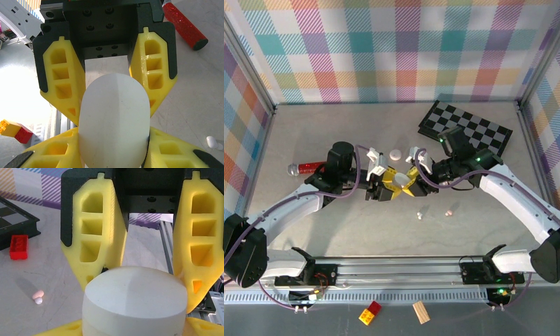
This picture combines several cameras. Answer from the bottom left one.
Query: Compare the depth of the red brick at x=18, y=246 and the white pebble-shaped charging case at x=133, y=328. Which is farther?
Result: the red brick
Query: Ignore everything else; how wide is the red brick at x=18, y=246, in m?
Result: 0.038 metres
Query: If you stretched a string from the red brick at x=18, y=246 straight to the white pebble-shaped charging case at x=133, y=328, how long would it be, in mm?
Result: 438 millimetres
